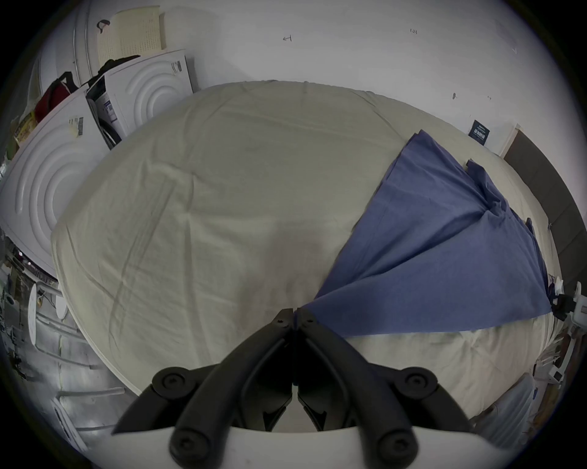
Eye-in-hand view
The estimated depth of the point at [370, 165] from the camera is 219 millimetres.
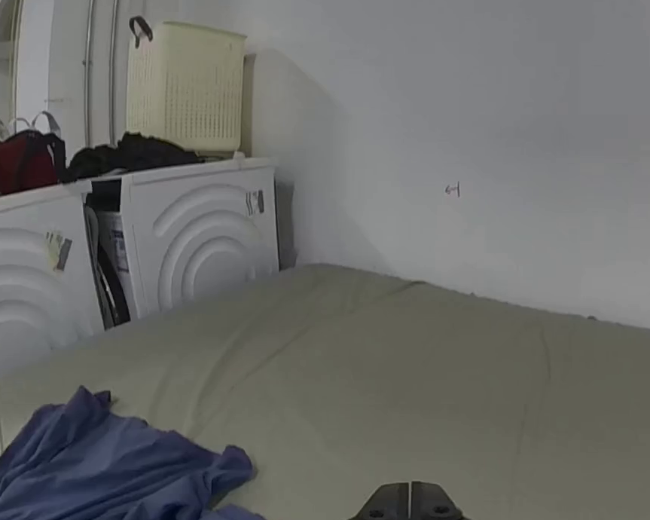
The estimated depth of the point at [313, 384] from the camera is 651 millimetres.
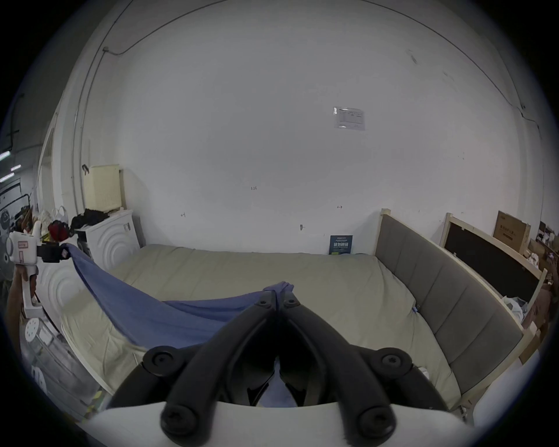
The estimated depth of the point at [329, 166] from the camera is 1048 millimetres.
